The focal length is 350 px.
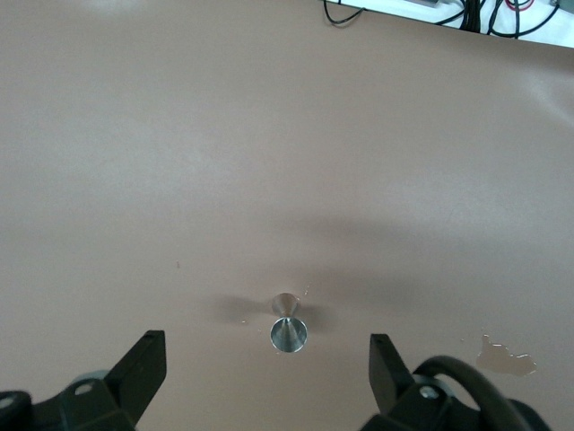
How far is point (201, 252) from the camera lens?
0.55 meters

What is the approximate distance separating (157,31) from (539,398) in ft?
2.87

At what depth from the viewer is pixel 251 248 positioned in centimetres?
55.1

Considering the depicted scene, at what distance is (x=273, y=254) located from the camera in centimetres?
55.4

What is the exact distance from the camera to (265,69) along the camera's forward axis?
532mm

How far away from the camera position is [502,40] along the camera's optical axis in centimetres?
55.3

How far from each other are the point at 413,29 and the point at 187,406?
2.315 ft

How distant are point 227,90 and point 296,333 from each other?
1.217 feet

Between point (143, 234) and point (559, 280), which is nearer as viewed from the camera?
point (143, 234)

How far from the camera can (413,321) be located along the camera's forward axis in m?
0.58

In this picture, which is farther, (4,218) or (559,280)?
(559,280)

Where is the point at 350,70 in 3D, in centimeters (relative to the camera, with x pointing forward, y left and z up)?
(54.1, -9.4, 23.3)

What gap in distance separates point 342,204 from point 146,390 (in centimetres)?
45.5

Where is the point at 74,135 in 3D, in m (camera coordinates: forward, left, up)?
(0.520, 0.324, 0.127)

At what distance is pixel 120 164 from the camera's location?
528 millimetres

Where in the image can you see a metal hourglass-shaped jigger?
(288,324)

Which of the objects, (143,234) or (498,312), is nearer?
(143,234)

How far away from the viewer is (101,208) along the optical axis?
0.53m
